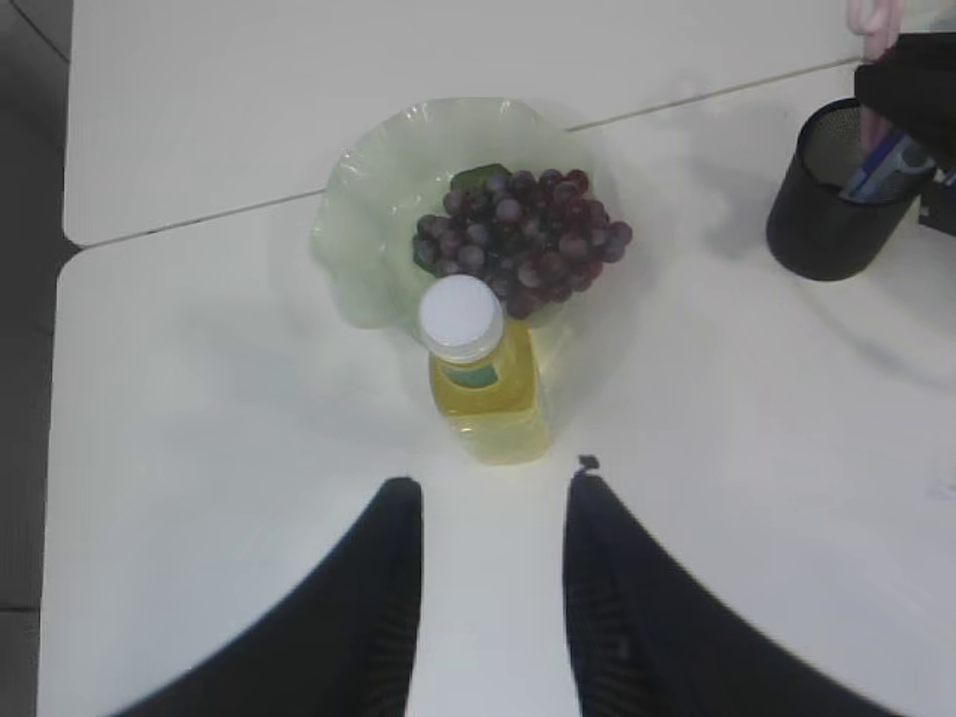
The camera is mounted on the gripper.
side-to-side offset of the grape at [510, 209] from fingertips 0.017 meters to the right
Tell me which way, left or right, the TCP should go for the pen holder at [825, 235]. right
How far is the yellow bottle from my fingertips? 0.276 meters
Is the pen holder at [825, 235] beyond where the jaws end up after a 0.2 meters advance along their pointing direction? yes
Depth reading at the grape at [510, 209]? 0.516 meters
